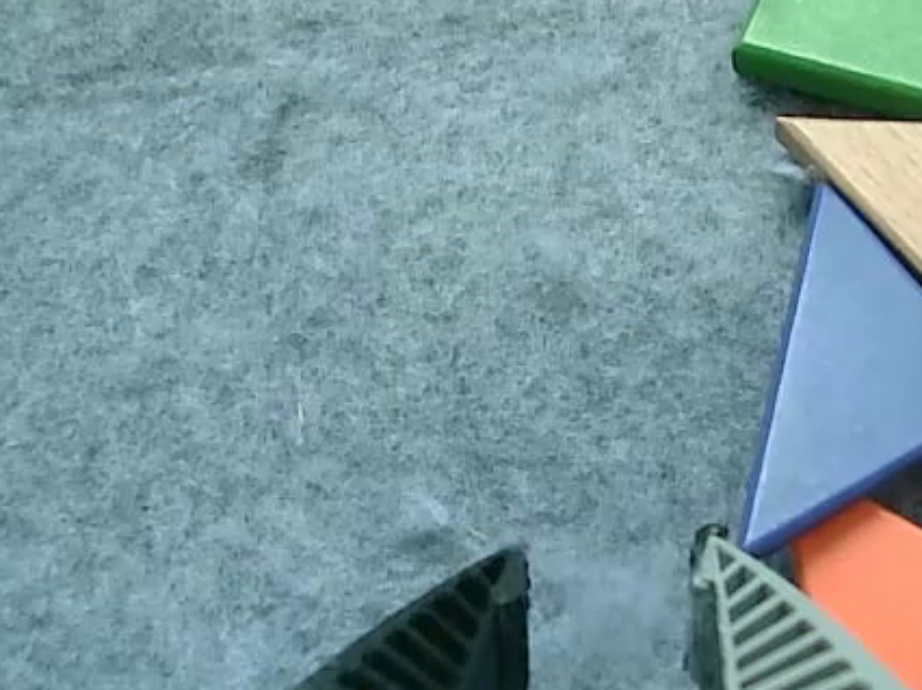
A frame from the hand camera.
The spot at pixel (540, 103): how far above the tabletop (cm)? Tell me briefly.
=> Its height is 0.0 cm.
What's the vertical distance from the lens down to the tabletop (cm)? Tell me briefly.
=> The camera is at 15.4 cm.
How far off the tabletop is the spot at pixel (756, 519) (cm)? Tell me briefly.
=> It's 1.8 cm up.
